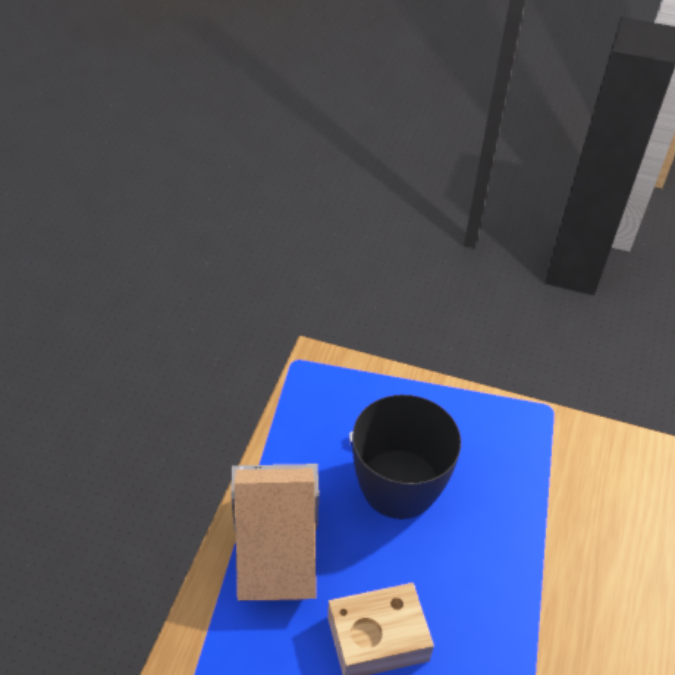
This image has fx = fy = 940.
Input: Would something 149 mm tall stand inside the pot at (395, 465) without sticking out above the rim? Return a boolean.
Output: false
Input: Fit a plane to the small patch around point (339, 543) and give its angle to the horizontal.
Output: 0°
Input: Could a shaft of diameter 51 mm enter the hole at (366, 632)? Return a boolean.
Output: false
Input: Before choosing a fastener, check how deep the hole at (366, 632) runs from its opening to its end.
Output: 11 mm
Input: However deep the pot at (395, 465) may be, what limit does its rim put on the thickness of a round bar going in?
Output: 111 mm
